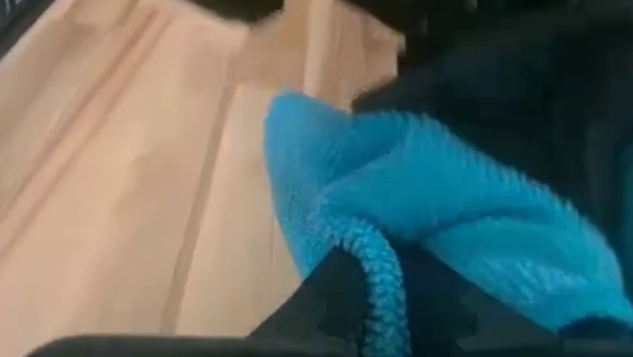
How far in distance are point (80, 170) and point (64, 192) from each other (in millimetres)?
15

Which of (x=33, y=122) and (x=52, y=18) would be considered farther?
(x=52, y=18)

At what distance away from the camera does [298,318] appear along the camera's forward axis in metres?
0.063

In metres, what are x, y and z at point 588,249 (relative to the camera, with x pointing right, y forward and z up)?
(0.056, 0.088, -0.014)

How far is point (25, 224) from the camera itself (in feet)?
0.675

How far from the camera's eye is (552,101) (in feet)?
0.292

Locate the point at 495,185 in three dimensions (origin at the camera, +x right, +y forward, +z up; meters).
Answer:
(0.038, 0.091, -0.001)

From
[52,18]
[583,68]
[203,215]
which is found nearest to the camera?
[583,68]

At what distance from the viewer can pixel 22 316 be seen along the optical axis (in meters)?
0.179

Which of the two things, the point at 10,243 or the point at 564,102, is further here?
the point at 10,243

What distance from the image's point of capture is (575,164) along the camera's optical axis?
9.1 cm

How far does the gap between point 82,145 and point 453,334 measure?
0.238 meters

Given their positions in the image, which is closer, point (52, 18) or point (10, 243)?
point (10, 243)

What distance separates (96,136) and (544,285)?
0.786 ft

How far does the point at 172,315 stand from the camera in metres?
0.189

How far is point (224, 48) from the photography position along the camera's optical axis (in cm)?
32.7

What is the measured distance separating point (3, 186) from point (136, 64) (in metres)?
0.118

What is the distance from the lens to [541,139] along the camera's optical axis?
92 mm

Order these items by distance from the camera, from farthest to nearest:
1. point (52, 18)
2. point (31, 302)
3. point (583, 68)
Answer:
point (52, 18)
point (31, 302)
point (583, 68)

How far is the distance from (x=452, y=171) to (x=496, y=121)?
1.5cm

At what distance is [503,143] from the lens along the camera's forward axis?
94 mm

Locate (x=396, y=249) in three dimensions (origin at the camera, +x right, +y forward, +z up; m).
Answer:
(0.016, 0.089, -0.014)

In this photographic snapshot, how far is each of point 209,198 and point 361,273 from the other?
0.167 m
